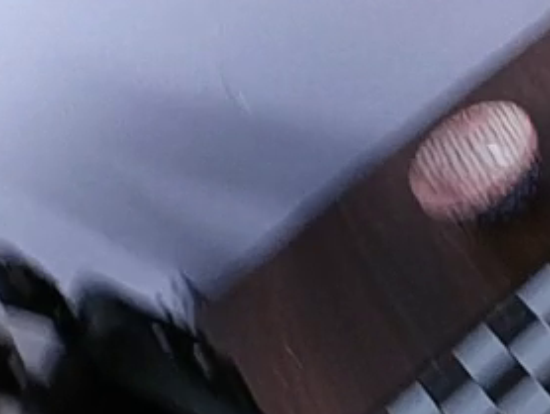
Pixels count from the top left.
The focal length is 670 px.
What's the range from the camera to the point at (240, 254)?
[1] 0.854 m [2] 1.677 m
1
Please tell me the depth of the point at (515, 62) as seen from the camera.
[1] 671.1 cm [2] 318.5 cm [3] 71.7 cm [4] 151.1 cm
3
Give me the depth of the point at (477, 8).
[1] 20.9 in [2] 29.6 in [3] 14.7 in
2
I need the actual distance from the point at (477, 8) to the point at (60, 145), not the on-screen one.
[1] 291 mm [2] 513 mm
2
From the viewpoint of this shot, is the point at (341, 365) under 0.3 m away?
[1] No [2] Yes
1
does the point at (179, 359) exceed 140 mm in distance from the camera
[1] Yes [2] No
1
